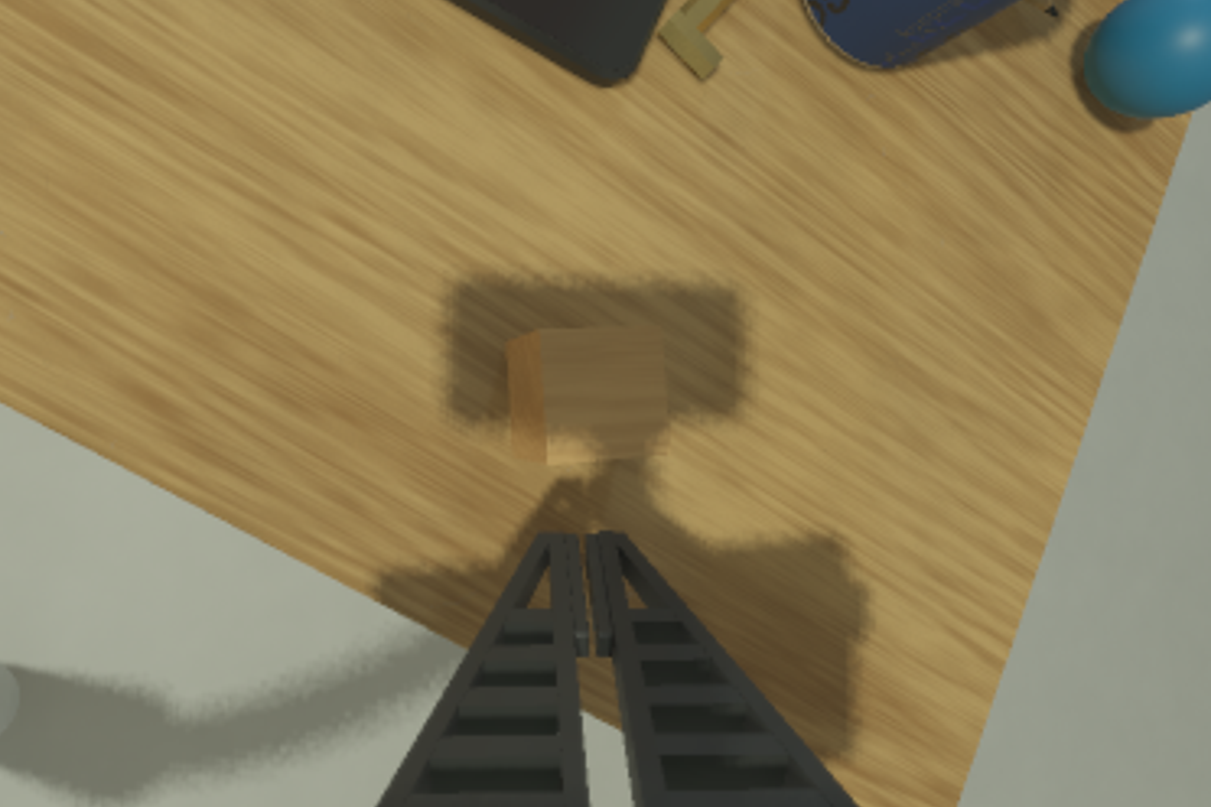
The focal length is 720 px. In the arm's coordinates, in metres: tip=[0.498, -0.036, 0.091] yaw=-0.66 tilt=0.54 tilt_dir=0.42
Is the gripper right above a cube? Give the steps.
Cube: at (587, 395)
Going straight down, the gripper lands at: (504, 504)
Gap right in the image ≈ 0.012 m
Gap up in the image ≈ 0.026 m
Image right, in the arm's axes = (cos(yaw), sin(yaw)) = (cos(-0.66), sin(-0.66)) = (0.790, -0.613)
Image up, in the arm's axes = (-sin(yaw), cos(yaw)) = (0.613, 0.790)
Move = gap right × image right + gap up × image up = 0.012 × (0.790, -0.613) + 0.026 × (0.613, 0.790) = (0.025, 0.013) m
Target = tip + move = (0.498, -0.036) + (0.025, 0.013) = (0.523, -0.023) m
Length of the move = √(0.025² + 0.013²) = 0.028 m
Lined up (within 0.02 m)? 0.028 ≥ 0.02, so no
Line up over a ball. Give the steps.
Ball: at (1170, 47)
Going straight down, the gripper lands at: (504, 504)
Gap right in the image ≈ 0.197 m
Gap up in the image ≈ 0.128 m
Image right, in the arm's axes = (cos(yaw), sin(yaw)) = (cos(-0.66), sin(-0.66)) = (0.790, -0.613)
Image up, in the arm's axes = (-sin(yaw), cos(yaw)) = (0.613, 0.790)
Move = gap right × image right + gap up × image up = 0.197 × (0.790, -0.613) + 0.128 × (0.613, 0.790) = (0.234, -0.020) m
Target = tip + move = (0.498, -0.036) + (0.234, -0.020) = (0.732, -0.056) m
Length of the move = √(0.234² + (-0.020)²) = 0.235 m
Lined up already (within 0.02 m)? 0.235 ≥ 0.02, so no
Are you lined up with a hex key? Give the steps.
Hex key: at (711, 8)
Going straight down, the gripper lands at: (504, 504)
Gap right in the image ≈ 0.057 m
Gap up in the image ≈ 0.132 m
Image right, in the arm's axes = (cos(yaw), sin(yaw)) = (cos(-0.66), sin(-0.66)) = (0.790, -0.613)
Image up, in the arm's axes = (-sin(yaw), cos(yaw)) = (0.613, 0.790)
Move = gap right × image right + gap up × image up = 0.057 × (0.790, -0.613) + 0.132 × (0.613, 0.790) = (0.126, 0.069) m
Target = tip + move = (0.498, -0.036) + (0.126, 0.069) = (0.624, 0.033) m
Length of the move = √(0.126² + 0.069²) = 0.144 m
Lined up (within 0.02 m)? 0.144 ≥ 0.02, so no
